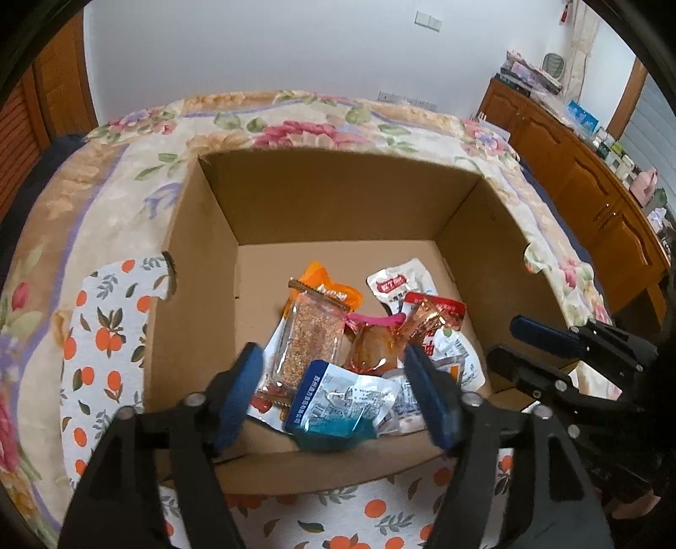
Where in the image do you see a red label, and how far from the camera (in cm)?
[402,280], 29.6 cm

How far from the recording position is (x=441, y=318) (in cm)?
23.9

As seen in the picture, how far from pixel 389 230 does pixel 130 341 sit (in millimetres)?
333

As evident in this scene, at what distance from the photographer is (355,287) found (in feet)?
0.949

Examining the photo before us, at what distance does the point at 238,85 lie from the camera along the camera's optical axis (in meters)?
1.086

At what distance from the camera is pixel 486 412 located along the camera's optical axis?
0.213ft

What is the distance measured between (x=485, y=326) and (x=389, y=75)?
1593 millimetres

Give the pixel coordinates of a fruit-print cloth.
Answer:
(106, 338)

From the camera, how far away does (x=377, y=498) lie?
17.4 cm

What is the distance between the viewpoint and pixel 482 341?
0.270 meters

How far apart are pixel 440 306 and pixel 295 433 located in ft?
0.586

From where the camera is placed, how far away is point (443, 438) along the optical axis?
0.210 feet

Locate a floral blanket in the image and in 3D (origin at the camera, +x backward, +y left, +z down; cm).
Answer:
[296, 122], at (-54.4, 9.4, -38.6)

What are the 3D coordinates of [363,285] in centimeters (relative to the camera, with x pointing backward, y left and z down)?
(-29.2, -3.2, 0.6)

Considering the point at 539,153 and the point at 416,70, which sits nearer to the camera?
the point at 539,153

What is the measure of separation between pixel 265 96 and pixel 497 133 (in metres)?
1.481

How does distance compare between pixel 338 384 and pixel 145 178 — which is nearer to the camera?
pixel 338 384

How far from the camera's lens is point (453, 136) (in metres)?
0.672

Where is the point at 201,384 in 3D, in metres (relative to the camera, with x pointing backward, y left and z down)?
(-0.147, 0.089, 0.069)

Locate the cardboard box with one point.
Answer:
[202, 237]

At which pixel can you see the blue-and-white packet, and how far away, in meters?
[338, 400], 0.181 meters

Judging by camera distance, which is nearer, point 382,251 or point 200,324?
point 200,324
